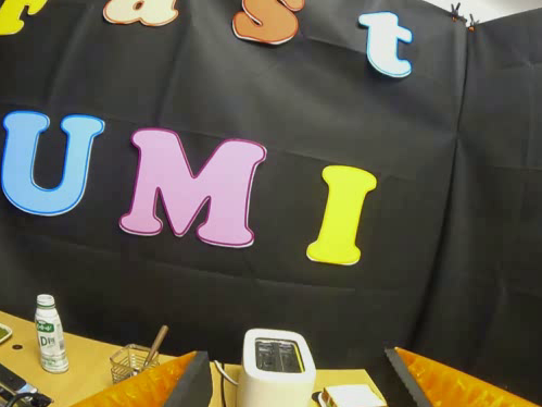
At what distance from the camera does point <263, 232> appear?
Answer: ~37.0 inches
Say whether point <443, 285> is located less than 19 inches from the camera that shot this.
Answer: No
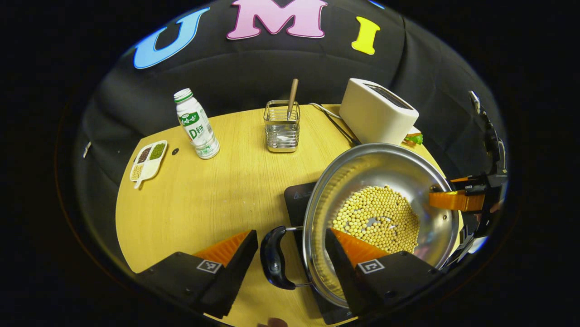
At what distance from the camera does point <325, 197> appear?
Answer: ~6.5 inches
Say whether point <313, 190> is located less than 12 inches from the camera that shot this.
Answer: Yes
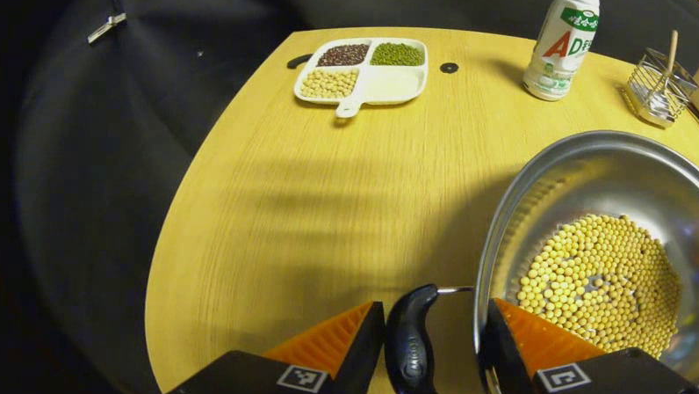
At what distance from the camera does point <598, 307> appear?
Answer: ~5.2 inches
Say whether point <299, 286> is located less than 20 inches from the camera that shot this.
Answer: Yes
